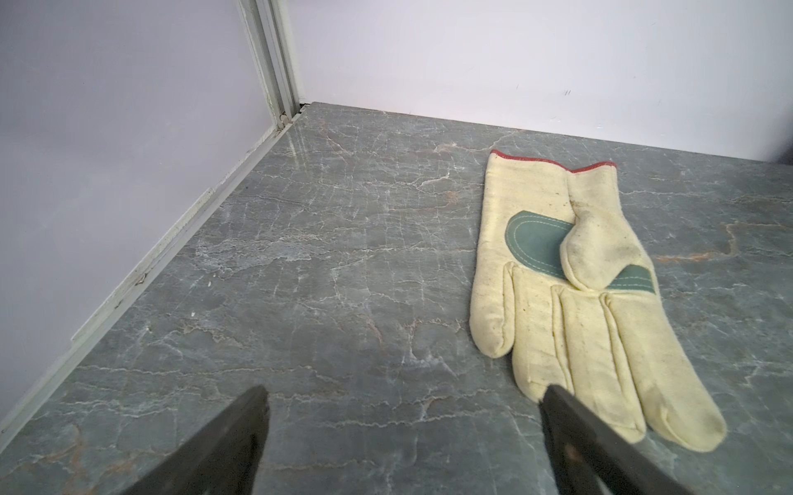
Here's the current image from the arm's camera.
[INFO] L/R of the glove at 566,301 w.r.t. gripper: right
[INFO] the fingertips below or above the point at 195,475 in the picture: above
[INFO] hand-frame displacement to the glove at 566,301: 11.8 cm right, 3.6 cm down, 9.7 cm forward
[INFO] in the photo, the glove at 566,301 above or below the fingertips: above
